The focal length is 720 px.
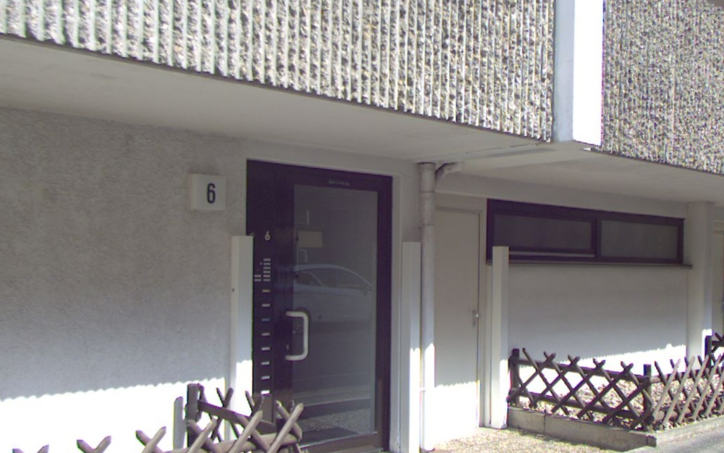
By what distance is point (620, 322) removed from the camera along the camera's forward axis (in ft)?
26.3

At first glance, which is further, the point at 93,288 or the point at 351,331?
the point at 351,331

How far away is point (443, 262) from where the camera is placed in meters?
6.49

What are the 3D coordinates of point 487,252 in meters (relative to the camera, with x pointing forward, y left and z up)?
(6.83, -1.20, -0.24)

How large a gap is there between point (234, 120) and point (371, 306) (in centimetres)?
226

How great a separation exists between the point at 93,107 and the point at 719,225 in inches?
332

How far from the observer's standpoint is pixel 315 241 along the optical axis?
6.82m

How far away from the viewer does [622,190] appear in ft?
26.6

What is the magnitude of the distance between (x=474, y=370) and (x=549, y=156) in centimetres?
219

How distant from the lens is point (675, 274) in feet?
28.9

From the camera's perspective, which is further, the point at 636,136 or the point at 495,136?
the point at 636,136

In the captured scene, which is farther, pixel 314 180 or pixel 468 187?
pixel 468 187

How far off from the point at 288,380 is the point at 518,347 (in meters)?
2.28

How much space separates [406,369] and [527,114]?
2.29 meters

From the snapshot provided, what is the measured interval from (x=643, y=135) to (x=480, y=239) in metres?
1.94

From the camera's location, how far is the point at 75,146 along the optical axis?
4282mm

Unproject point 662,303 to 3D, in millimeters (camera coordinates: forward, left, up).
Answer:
(8589, -3650, -895)

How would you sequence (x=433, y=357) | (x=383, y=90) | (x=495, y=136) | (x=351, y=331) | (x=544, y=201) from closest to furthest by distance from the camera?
(x=383, y=90)
(x=495, y=136)
(x=433, y=357)
(x=351, y=331)
(x=544, y=201)

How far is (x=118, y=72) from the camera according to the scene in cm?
330

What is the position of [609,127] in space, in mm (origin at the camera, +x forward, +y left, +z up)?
(4927, -1704, 649)

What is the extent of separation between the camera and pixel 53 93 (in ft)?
12.6

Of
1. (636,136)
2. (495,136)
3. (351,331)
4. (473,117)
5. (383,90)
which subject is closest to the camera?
(383,90)

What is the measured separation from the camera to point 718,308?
31.5 feet
